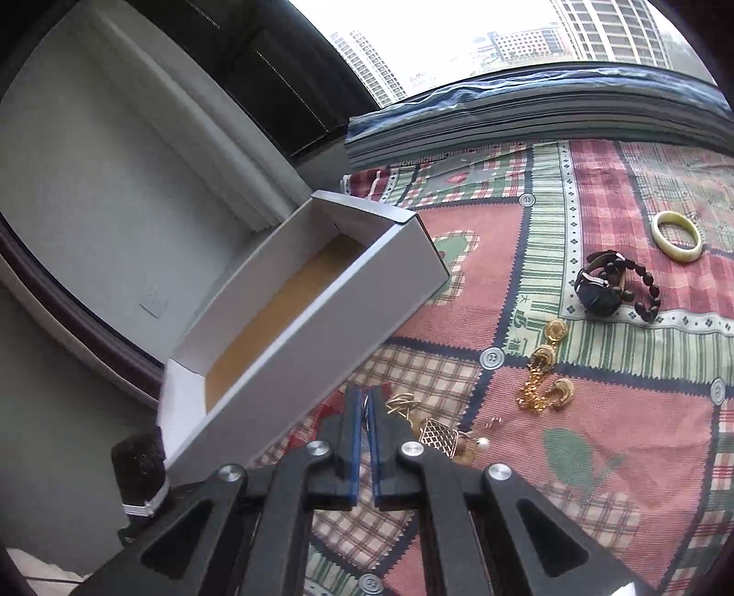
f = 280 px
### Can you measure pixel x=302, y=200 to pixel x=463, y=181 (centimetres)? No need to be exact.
approximately 58 centimetres

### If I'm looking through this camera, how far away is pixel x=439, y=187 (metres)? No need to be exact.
approximately 0.46 metres

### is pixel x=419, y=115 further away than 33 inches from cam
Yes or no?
no

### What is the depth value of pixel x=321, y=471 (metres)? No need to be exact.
approximately 0.07 metres

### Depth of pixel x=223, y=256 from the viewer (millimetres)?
approximately 1029 millimetres

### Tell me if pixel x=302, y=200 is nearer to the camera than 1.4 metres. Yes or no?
yes

